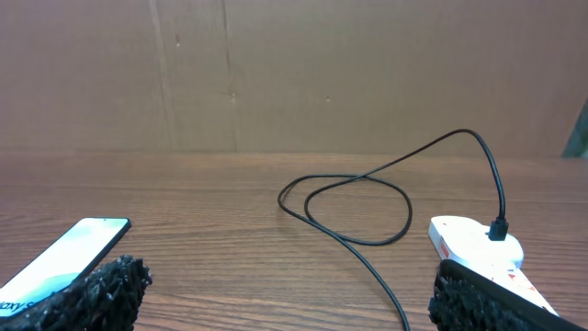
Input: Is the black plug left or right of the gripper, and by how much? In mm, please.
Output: Right: 205 millimeters
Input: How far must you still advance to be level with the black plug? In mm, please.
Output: 170 millimeters
